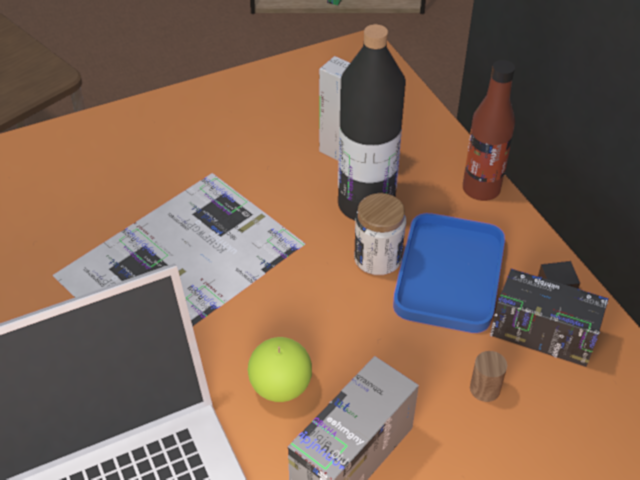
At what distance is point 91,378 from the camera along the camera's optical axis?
107.3 centimetres

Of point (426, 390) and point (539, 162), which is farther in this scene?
point (539, 162)

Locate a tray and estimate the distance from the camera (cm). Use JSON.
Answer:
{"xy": [449, 273], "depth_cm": 132.0}

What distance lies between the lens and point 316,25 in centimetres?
315.5

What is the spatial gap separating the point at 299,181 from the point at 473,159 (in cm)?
27.1

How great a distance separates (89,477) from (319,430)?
28.4 cm

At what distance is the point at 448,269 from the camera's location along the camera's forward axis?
132.5cm

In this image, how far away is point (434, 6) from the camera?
3232mm

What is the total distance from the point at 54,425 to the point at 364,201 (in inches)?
19.54

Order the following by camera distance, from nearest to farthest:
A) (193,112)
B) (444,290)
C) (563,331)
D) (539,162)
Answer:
(563,331), (444,290), (193,112), (539,162)

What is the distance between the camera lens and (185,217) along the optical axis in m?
1.40

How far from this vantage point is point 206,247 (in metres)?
1.35

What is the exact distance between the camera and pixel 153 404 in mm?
1126

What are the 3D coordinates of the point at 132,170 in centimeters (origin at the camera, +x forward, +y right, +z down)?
(146.4, -29.5, -10.9)

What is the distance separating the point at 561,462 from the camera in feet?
3.69

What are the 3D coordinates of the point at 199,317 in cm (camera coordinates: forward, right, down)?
(127.0, -16.5, 10.6)

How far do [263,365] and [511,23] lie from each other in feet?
2.96

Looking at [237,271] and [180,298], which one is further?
[237,271]
